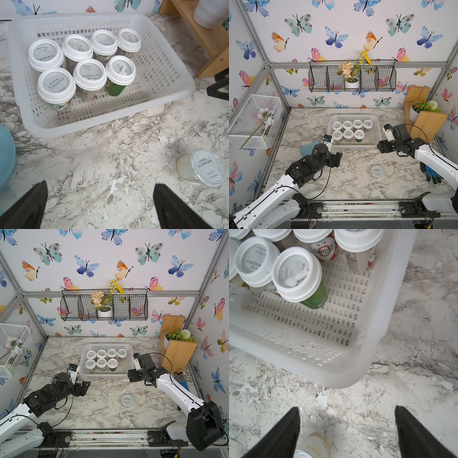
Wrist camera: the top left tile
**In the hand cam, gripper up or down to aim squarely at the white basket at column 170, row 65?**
up

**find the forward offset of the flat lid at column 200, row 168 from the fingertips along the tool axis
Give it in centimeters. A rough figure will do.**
12

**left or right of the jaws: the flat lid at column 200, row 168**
right

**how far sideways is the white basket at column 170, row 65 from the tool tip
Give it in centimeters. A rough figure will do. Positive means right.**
+17

